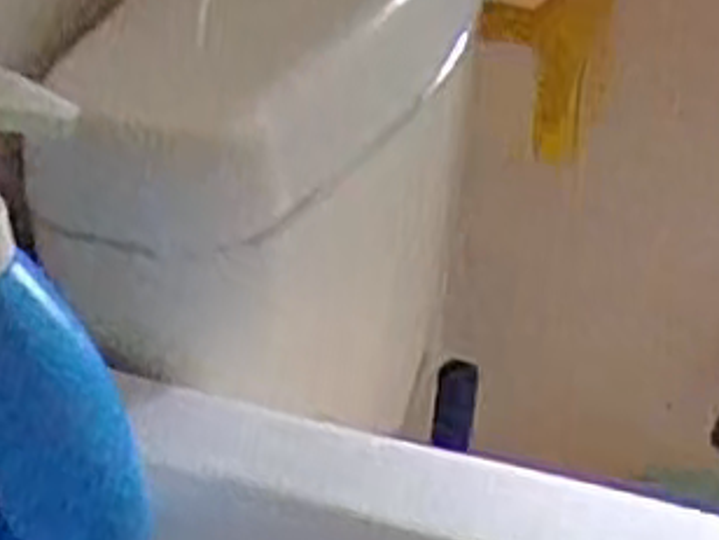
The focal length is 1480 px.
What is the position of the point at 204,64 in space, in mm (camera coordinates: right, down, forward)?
(-87, -115, 835)

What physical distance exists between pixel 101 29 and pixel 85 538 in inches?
15.89

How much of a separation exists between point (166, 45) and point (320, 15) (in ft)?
0.300

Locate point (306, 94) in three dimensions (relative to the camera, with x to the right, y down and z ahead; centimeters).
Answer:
(-3.2, -10.5, 89.2)

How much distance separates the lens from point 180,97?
86.3cm

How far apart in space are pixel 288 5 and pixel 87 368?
0.335 meters

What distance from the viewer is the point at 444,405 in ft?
4.191

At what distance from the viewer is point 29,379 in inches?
18.76

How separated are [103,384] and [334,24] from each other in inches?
15.33

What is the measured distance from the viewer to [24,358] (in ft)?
1.551

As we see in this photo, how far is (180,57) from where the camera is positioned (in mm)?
835

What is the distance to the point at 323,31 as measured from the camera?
0.824 m

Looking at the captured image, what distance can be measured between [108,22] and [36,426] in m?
0.392

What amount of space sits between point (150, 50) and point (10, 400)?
393mm

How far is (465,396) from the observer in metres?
1.259

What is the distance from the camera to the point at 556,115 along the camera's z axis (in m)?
1.306

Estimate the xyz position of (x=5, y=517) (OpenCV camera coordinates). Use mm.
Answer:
(-119, 84, 497)

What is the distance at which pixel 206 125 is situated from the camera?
35.22 inches

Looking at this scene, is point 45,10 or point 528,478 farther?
point 45,10
